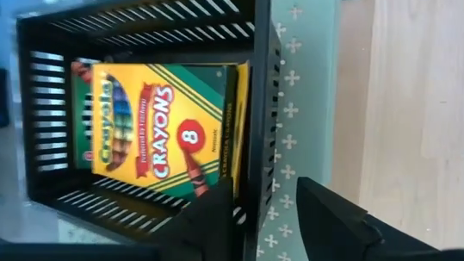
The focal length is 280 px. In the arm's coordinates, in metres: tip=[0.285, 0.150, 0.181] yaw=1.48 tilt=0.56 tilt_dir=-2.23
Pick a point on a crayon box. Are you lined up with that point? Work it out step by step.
Crayon box: pixel (154, 125)
Going straight down, the gripper lands at: (264, 189)
Gap right in the picture: about -0.072 m
Gap up in the picture: about 0.026 m
Picture right, in the arm's axes = (cos(yaw), sin(yaw)) = (cos(1.48), sin(1.48)) = (0.091, 0.996)
Picture up, in the arm's axes = (-sin(yaw), cos(yaw)) = (-0.996, 0.091)
Move = gap right * picture right + gap up * picture up = -0.072 * (0.091, 0.996) + 0.026 * (-0.996, 0.091) = (-0.032, -0.069) m
Target = tip + move = (0.285, 0.150) + (-0.032, -0.069) = (0.253, 0.081) m
Length of the move = sqrt((-0.032)^2 + (-0.069)^2) = 0.076 m
Lined up (within 0.02 m)? 0.076 >= 0.02, so no
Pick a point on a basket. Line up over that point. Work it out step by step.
Basket: pixel (256, 86)
Going straight down, the gripper lands at: (264, 189)
Gap right in the picture: about 0.004 m
Gap up in the picture: about 0.038 m
Picture right, in the arm's axes = (cos(yaw), sin(yaw)) = (cos(1.48), sin(1.48)) = (0.091, 0.996)
Picture up, in the arm's axes = (-sin(yaw), cos(yaw)) = (-0.996, 0.091)
Move = gap right * picture right + gap up * picture up = 0.004 * (0.091, 0.996) + 0.038 * (-0.996, 0.091) = (-0.037, 0.007) m
Target = tip + move = (0.285, 0.150) + (-0.037, 0.007) = (0.248, 0.157) m
Length of the move = sqrt((-0.037)^2 + 0.007^2) = 0.038 m
Lined up to begin with (within 0.02 m)? 0.038 >= 0.02, so no
